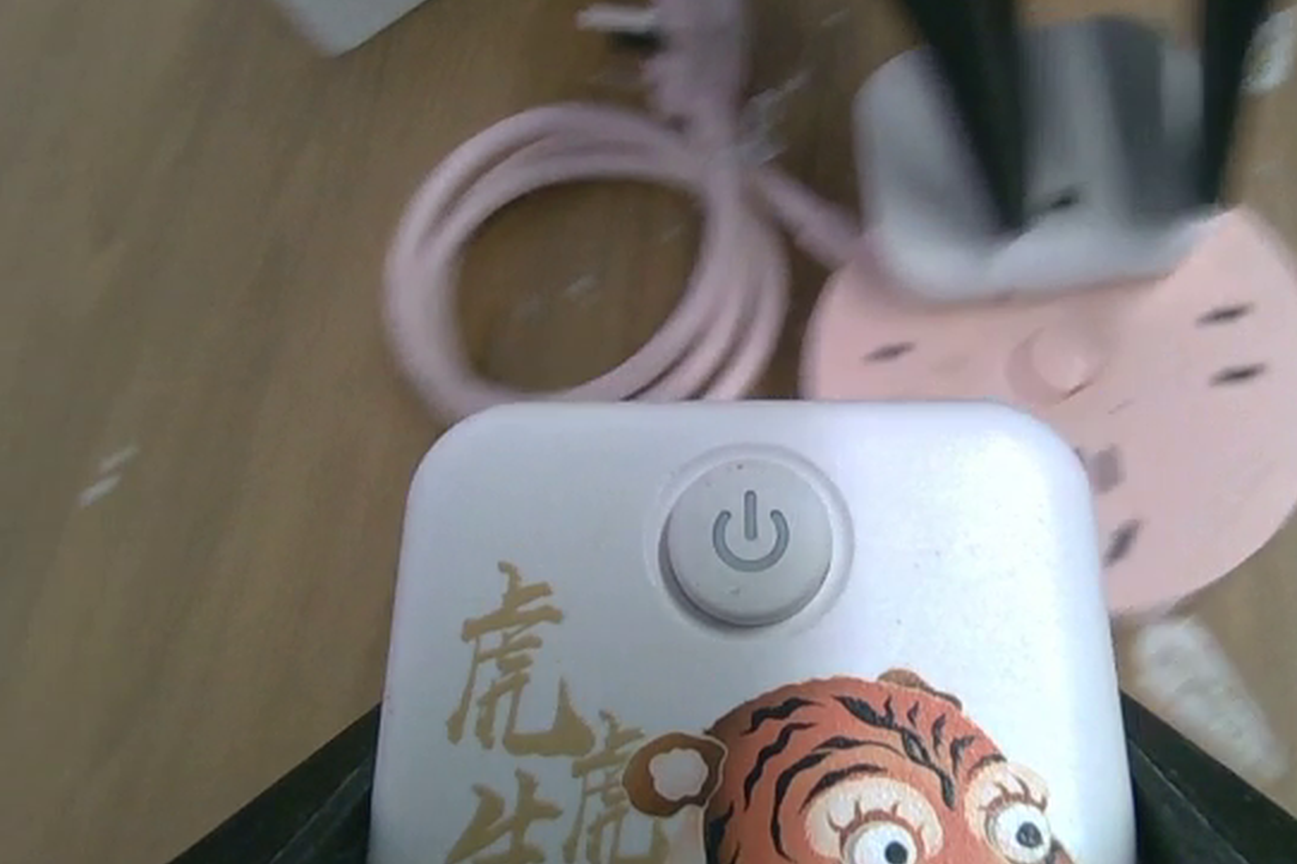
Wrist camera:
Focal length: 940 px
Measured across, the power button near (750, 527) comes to 1.2 cm.
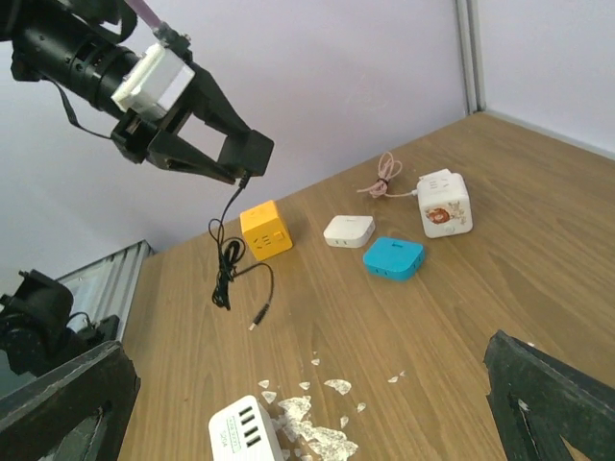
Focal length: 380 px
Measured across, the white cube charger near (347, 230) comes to 7.0 cm.
